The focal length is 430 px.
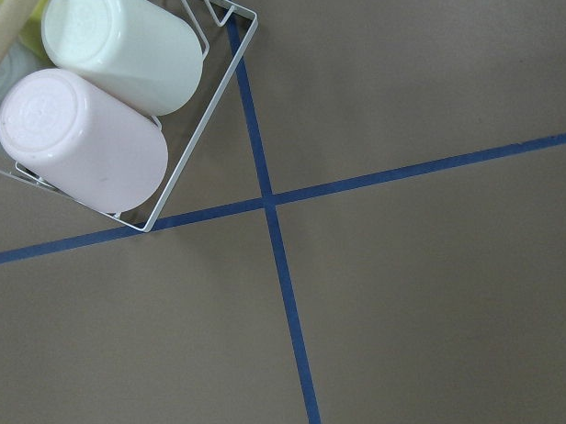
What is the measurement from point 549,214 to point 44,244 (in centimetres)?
45.1

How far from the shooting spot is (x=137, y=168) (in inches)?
10.66

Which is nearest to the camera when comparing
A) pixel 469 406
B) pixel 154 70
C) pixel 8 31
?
pixel 8 31

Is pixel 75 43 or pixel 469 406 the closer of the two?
pixel 75 43

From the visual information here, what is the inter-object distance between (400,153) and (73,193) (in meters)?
0.270

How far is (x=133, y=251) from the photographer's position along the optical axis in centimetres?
38.0

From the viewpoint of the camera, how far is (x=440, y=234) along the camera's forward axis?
378 millimetres

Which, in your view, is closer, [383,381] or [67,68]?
[67,68]

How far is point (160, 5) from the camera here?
1.349ft

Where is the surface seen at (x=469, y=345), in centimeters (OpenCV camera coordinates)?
(16.0, 11.4, 36.4)

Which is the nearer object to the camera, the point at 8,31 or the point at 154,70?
the point at 8,31

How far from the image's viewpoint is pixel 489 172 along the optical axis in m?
0.385

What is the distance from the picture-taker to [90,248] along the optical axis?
38.2cm

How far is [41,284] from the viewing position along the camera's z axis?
1.239ft

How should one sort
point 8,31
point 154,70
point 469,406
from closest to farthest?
point 8,31
point 154,70
point 469,406

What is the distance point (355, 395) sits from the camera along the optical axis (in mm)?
361

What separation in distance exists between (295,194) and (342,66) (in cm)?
13.0

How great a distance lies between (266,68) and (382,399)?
1.029 feet

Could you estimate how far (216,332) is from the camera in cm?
36.9

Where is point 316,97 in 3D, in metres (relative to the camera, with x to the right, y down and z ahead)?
(0.031, -0.107, 0.398)

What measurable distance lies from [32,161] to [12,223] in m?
0.197

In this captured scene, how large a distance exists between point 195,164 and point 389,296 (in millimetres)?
209

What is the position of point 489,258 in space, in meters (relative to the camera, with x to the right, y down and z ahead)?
(0.181, 0.041, 0.375)
